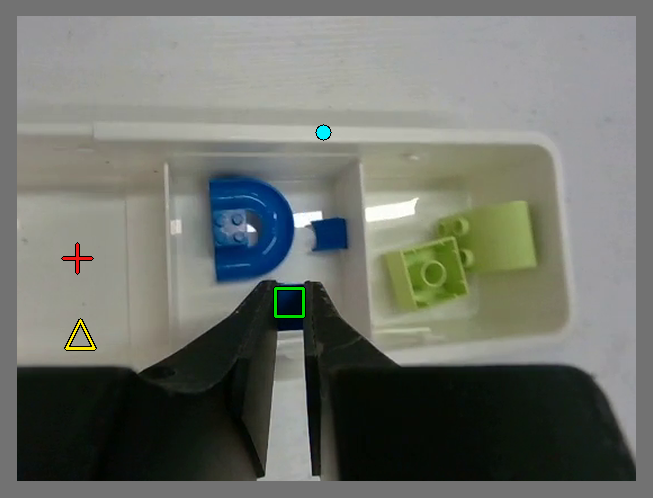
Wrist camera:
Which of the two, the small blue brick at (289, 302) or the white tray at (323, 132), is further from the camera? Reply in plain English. The more distant is the white tray.
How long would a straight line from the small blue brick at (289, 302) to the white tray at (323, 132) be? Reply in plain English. Around 3.0 in, point to point.
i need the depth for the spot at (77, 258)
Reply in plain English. Its depth is about 8.1 in.
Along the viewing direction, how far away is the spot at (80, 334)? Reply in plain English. Somewhere near 8.1 in.
